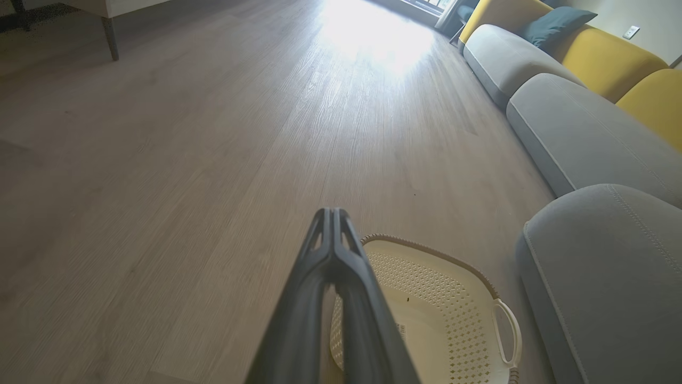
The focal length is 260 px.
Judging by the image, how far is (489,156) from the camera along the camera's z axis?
4.044ft

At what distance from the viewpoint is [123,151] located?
627 mm

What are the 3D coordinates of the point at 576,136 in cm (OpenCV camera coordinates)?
(103.5, -21.0, 108.9)

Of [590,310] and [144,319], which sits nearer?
[144,319]

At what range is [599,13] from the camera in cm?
209.6

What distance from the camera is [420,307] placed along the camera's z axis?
0.571 metres

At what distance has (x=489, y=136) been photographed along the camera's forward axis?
1.394 metres

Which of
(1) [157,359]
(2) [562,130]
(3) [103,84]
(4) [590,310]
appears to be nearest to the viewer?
(1) [157,359]

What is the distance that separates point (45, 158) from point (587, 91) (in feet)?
7.248

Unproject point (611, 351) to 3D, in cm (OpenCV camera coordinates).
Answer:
(48.3, 29.5, 42.4)

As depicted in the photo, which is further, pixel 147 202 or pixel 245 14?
pixel 245 14

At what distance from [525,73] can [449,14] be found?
6.406ft

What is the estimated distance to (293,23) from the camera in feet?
5.394

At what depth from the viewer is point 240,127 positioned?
815 mm

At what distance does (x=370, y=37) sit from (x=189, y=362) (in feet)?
7.115

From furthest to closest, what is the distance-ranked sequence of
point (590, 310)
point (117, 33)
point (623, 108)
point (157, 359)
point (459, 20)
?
point (459, 20) → point (623, 108) → point (117, 33) → point (590, 310) → point (157, 359)

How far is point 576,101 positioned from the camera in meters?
1.167

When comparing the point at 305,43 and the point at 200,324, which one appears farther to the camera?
the point at 305,43

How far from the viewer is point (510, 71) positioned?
1.654 meters

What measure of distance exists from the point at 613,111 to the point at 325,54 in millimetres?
1448

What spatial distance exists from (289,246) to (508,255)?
678mm

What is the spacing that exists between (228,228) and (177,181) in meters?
0.181

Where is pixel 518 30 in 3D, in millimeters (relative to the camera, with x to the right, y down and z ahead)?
(1644, -1410, 2294)
